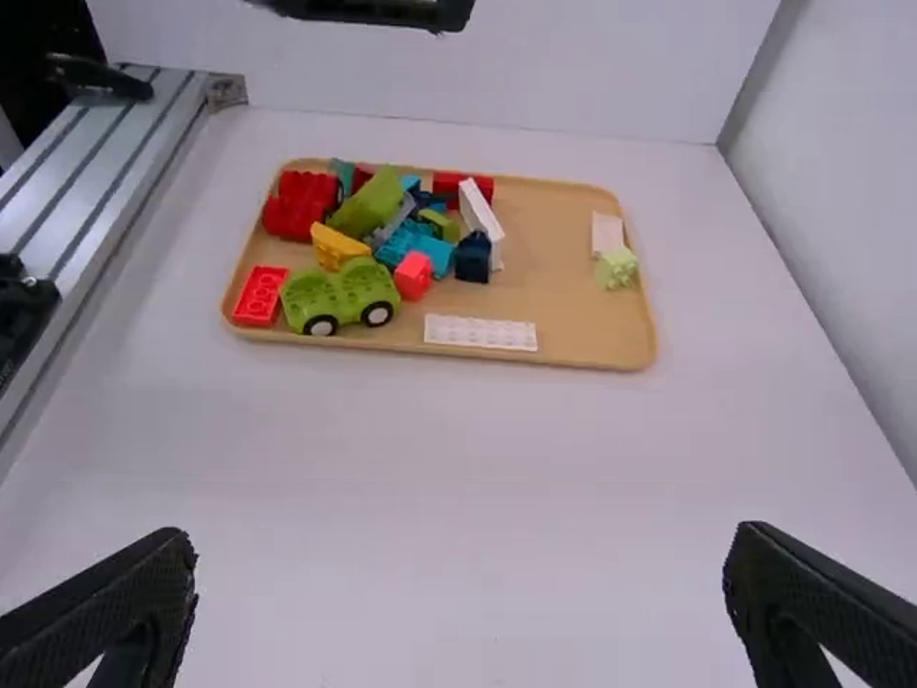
To line the yellow block at column 340, row 248 up with the gripper, the robot's other arm would have to move it in this image to the right.
The gripper backs away from the green car by moving to the right.
